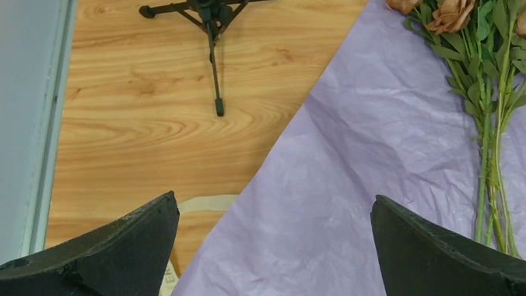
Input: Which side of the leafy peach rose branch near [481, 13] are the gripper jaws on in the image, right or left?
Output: left
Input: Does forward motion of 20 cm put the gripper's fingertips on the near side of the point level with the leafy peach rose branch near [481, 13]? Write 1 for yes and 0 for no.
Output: 1
